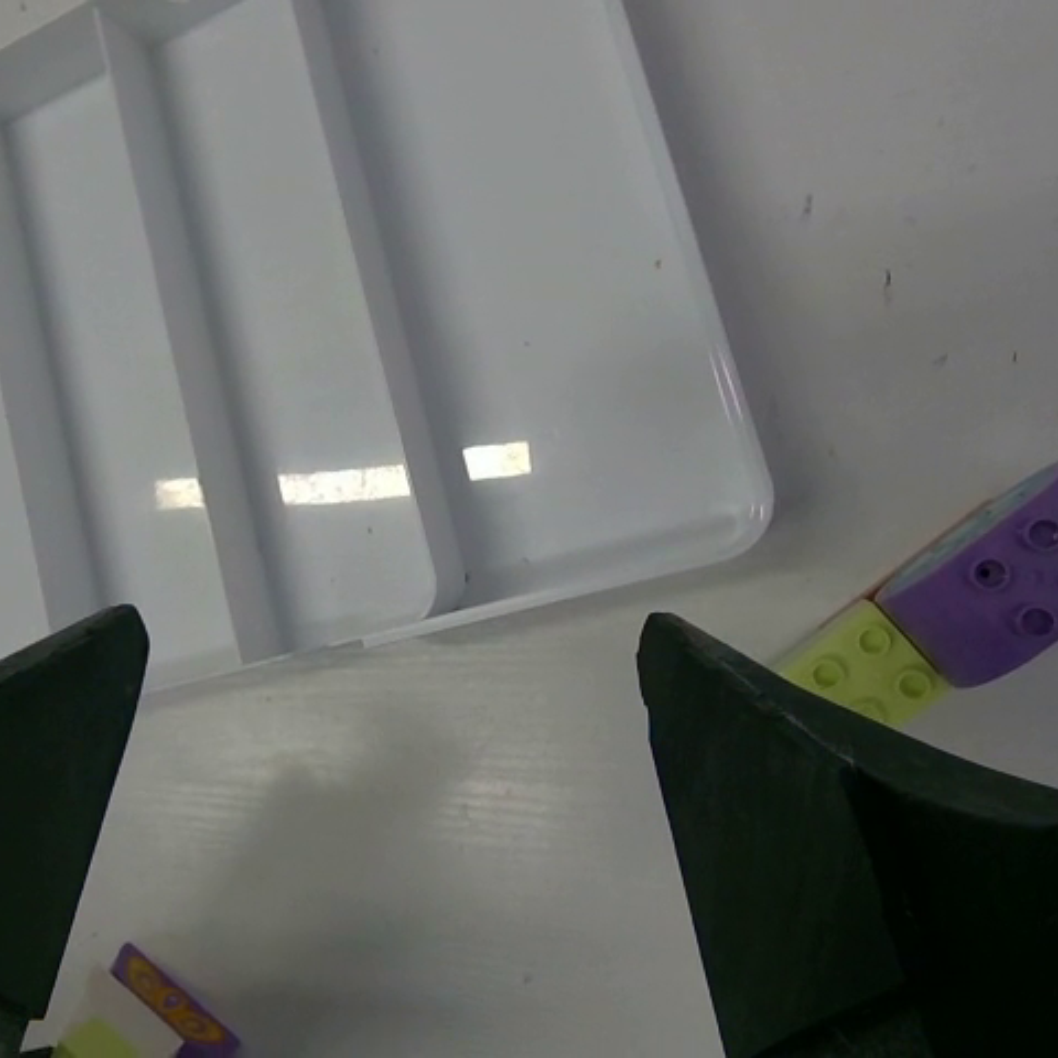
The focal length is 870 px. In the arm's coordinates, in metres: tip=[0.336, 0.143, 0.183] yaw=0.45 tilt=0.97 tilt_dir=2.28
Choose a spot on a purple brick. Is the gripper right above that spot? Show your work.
Purple brick: pixel (1019, 560)
Spot straight below the gripper: (549, 604)
Error right in the picture ≈ 0.124 m
Error up in the picture ≈ 0.013 m
Picture right, in the arm's axes = (cos(yaw), sin(yaw)) = (cos(0.45), sin(0.45)) = (0.900, 0.435)
Picture up, in the arm's axes = (-sin(yaw), cos(yaw)) = (-0.435, 0.900)
Move = error right × picture right + error up × picture up = 0.124 × (0.900, 0.435) + 0.013 × (-0.435, 0.900) = (0.106, 0.066) m
New position = tip + move = (0.336, 0.143) + (0.106, 0.066) = (0.442, 0.209) m
Length of the move = √(0.106² + 0.066²) = 0.125 m
Lined up (within 0.02 m)? 0.125 ≥ 0.02, so no
